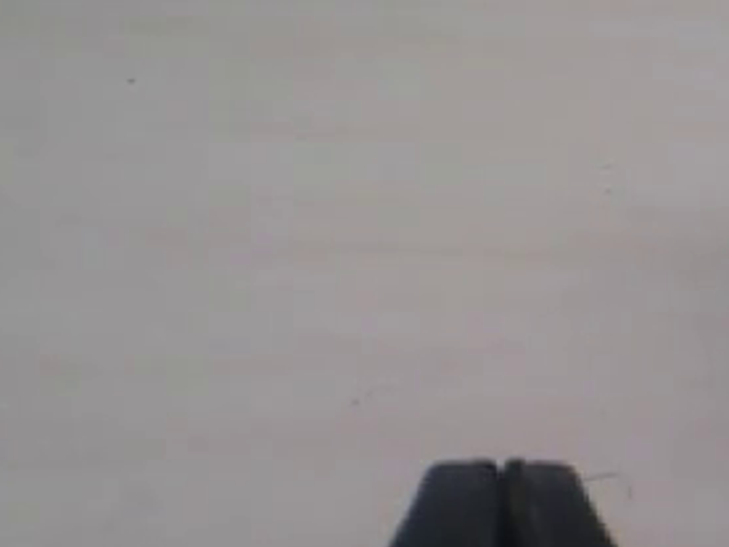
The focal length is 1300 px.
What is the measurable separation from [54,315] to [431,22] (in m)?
0.235

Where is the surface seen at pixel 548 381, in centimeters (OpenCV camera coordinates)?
(5.5, 3.3, 38.9)

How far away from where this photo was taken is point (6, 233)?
44.8cm

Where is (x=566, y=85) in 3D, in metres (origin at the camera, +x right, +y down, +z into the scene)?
(0.083, -0.077, 0.526)

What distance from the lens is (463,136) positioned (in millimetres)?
497

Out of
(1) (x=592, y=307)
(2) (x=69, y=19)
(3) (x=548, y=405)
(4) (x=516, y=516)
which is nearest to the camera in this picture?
(4) (x=516, y=516)

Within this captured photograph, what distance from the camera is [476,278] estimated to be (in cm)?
42.7

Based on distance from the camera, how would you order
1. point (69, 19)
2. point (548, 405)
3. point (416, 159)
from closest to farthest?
point (548, 405), point (416, 159), point (69, 19)

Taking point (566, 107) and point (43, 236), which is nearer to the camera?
point (43, 236)

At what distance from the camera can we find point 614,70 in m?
0.538

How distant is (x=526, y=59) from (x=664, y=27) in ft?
0.238

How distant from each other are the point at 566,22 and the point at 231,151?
0.177 meters

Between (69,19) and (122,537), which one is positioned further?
(69,19)

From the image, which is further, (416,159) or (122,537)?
(416,159)

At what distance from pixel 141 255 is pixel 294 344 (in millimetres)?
69

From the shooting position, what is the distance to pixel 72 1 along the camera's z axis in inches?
22.87

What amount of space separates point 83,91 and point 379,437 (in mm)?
221

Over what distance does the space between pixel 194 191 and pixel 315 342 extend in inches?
3.63

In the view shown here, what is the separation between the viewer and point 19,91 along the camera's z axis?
1.706 feet

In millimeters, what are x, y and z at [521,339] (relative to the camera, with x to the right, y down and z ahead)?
(49, 21, 404)

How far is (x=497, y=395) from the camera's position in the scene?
1.260ft

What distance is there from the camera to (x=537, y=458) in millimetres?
373

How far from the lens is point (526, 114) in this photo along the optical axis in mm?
509
